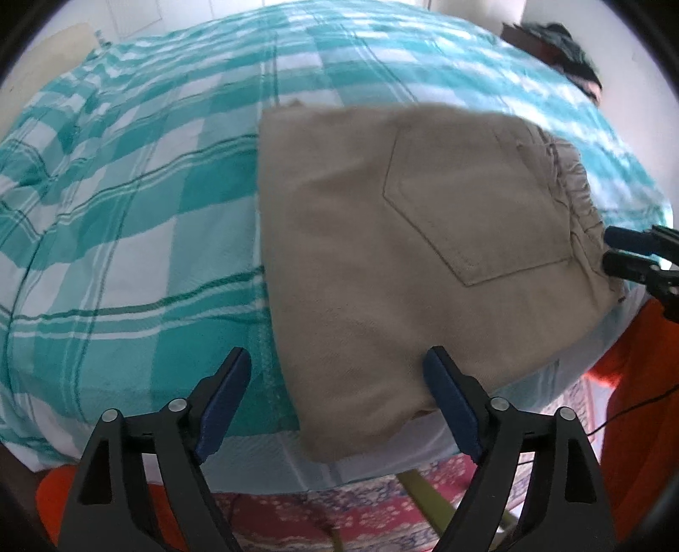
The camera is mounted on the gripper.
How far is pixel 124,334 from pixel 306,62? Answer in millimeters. approx 469 mm
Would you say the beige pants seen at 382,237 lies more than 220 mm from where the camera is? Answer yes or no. No
